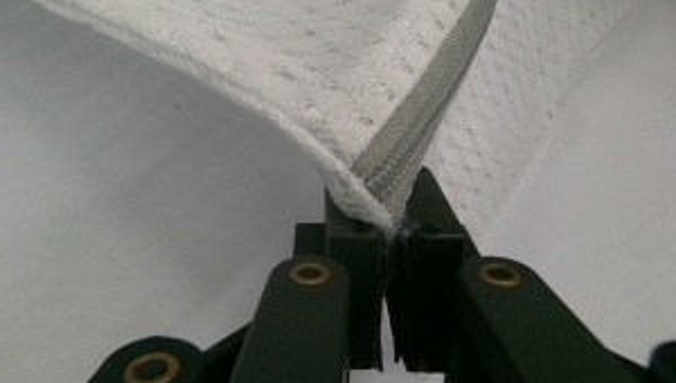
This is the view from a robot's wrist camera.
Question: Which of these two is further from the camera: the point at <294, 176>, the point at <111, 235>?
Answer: The point at <294, 176>

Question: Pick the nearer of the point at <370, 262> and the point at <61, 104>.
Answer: The point at <370, 262>

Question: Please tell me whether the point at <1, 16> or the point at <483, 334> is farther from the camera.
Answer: The point at <1, 16>

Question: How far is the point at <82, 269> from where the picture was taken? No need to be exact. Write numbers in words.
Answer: Eleven centimetres

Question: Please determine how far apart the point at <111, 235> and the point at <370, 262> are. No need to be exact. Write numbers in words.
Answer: Seven centimetres

